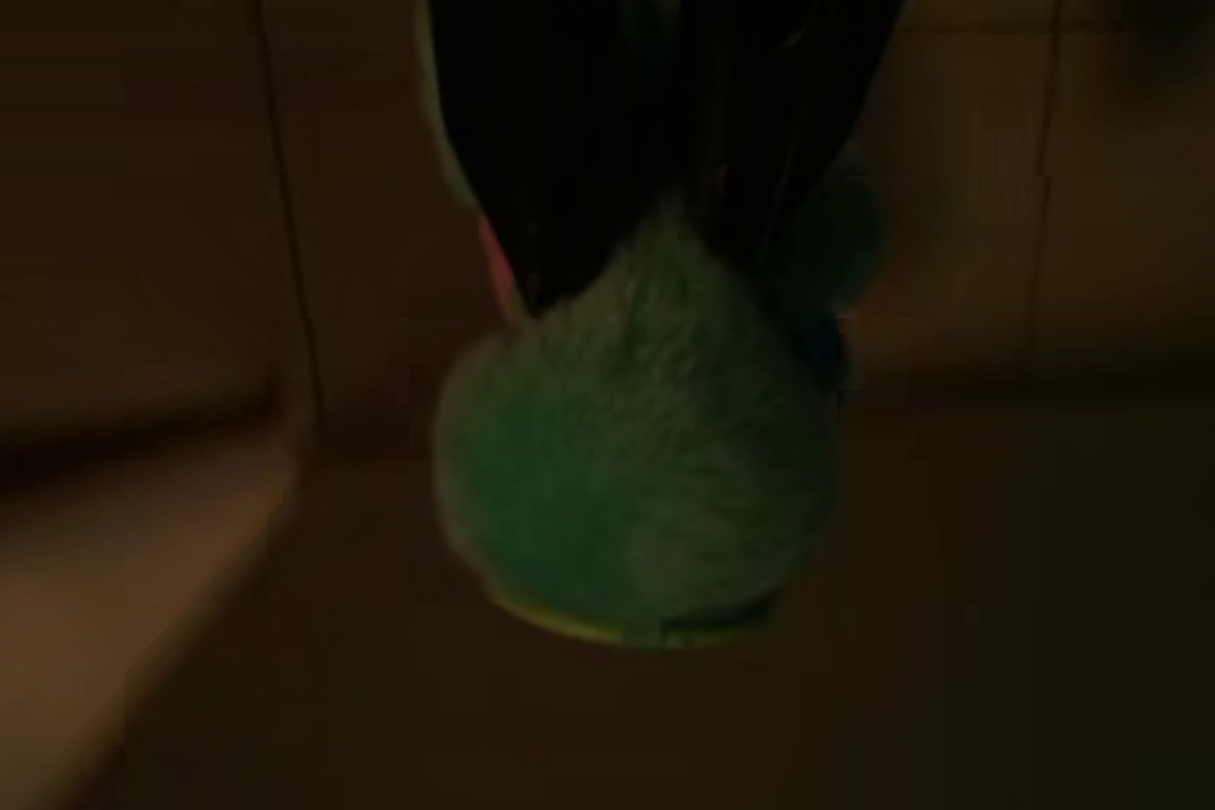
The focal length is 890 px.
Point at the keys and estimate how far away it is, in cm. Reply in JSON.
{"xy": [633, 450], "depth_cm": 8.7}
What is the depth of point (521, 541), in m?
0.101
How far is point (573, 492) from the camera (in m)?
0.094
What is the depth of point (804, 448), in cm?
8.0
